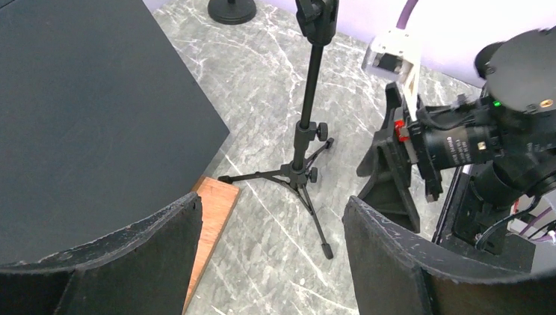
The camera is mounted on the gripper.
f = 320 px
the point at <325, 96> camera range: 60 cm
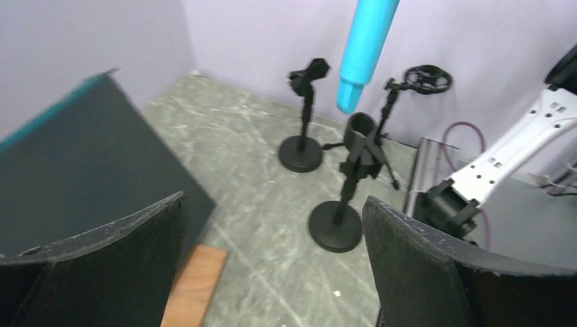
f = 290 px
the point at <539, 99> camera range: 42 cm
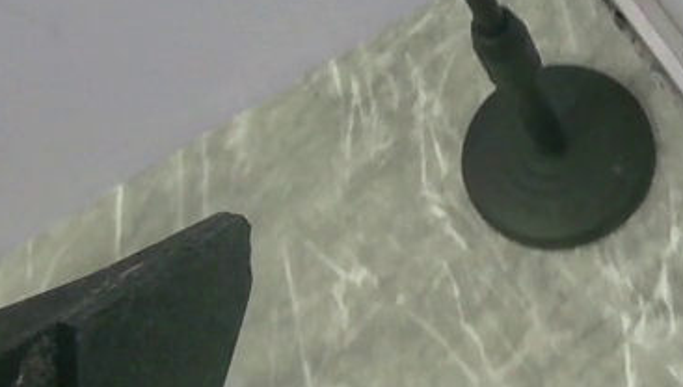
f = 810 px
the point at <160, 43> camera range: 48 cm
